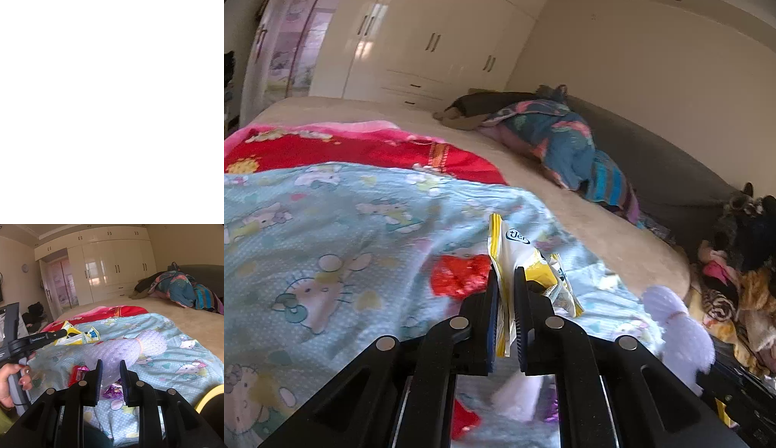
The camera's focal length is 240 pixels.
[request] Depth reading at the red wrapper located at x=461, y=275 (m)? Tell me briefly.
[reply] Maybe 0.302 m.
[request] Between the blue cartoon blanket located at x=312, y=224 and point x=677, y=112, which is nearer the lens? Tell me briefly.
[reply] The blue cartoon blanket located at x=312, y=224 is closer to the camera.
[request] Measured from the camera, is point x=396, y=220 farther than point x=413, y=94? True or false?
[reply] False.
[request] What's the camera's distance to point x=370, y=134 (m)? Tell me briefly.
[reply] Estimated at 0.637 m.
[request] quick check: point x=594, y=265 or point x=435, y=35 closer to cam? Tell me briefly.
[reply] Looks like point x=594, y=265.
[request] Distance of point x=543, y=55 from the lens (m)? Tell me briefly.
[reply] Roughly 2.320 m from the viewpoint.
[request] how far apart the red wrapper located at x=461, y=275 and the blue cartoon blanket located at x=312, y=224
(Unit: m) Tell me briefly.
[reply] Somewhere around 0.236 m.
